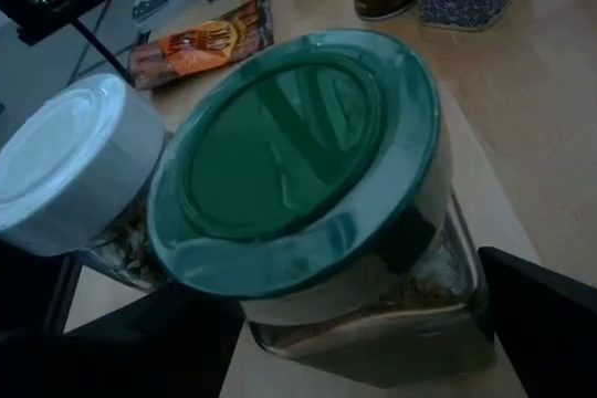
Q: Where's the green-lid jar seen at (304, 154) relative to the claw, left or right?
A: Left!
